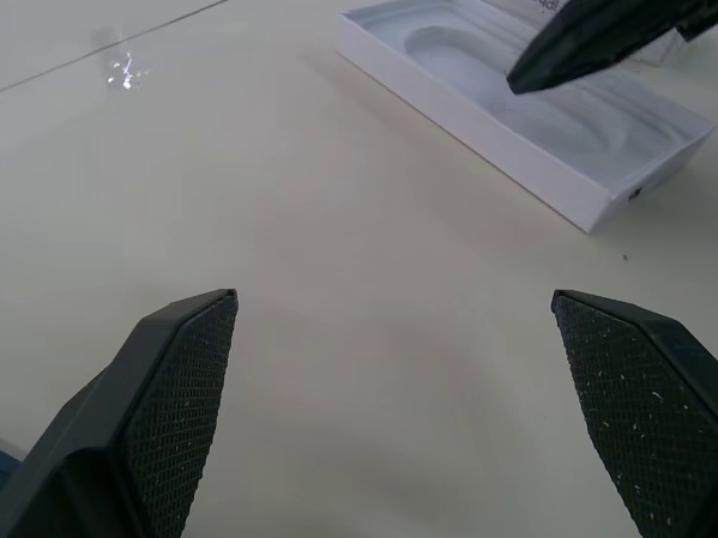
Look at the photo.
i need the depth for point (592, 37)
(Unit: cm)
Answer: around 18.4 cm
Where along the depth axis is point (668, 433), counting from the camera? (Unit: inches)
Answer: around 2.6 in
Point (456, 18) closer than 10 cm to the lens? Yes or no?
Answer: no
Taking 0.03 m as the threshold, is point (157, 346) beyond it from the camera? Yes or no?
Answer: yes
